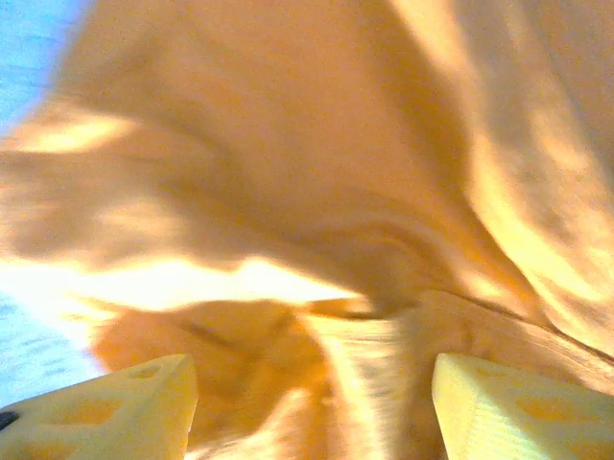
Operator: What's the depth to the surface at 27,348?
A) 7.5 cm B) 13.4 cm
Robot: B
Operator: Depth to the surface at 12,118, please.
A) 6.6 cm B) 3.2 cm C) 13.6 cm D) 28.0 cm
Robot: C
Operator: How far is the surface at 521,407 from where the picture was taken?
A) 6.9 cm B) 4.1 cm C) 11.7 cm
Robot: A
